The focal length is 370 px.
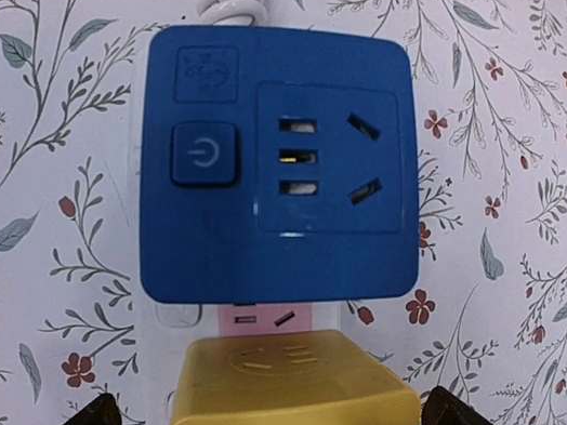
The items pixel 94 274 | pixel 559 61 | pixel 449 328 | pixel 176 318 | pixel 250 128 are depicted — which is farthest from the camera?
pixel 559 61

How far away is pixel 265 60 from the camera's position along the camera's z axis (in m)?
0.07

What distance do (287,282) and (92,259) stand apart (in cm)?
11.7

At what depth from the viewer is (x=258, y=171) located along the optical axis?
0.234ft

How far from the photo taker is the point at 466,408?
0.08 m

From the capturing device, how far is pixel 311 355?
0.10m

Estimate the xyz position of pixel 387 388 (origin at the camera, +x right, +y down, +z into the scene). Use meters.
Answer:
(0.025, 0.041, 0.077)

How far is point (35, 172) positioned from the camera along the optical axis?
14.8cm

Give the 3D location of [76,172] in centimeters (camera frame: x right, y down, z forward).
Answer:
(-9.5, -1.9, 15.1)

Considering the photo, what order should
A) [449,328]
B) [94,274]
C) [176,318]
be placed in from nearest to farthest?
[176,318]
[94,274]
[449,328]

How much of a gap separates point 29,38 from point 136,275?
14.1cm

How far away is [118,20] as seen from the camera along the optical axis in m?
0.16

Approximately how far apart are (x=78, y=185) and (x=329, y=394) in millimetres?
139

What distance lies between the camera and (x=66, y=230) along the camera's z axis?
0.487 ft

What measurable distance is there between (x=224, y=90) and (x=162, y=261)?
0.118ft

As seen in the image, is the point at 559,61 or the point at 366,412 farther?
the point at 559,61

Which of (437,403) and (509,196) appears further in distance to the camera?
(509,196)

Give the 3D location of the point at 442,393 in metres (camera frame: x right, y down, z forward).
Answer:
(0.043, 0.048, 0.085)

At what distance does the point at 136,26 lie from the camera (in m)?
0.16

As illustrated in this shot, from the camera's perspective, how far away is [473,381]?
6.76 inches

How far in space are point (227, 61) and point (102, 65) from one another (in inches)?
4.74

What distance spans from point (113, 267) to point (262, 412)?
110 millimetres

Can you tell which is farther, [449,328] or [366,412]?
[449,328]
